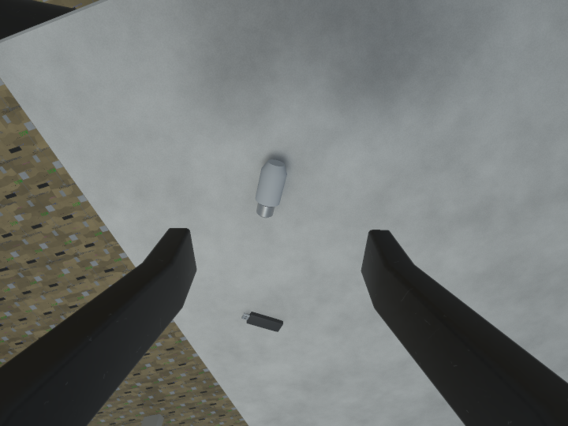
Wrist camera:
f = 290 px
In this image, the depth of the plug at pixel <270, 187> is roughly 22.3 cm.
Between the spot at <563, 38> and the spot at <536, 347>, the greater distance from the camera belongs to the spot at <536, 347>.
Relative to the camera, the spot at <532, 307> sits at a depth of 32.4 cm.
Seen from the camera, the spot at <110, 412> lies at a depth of 213.0 cm.
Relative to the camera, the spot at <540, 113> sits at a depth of 22.0 cm.
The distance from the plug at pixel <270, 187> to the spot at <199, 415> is 255.4 cm.
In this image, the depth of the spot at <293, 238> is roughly 27.1 cm.
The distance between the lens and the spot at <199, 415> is 217.3 cm.
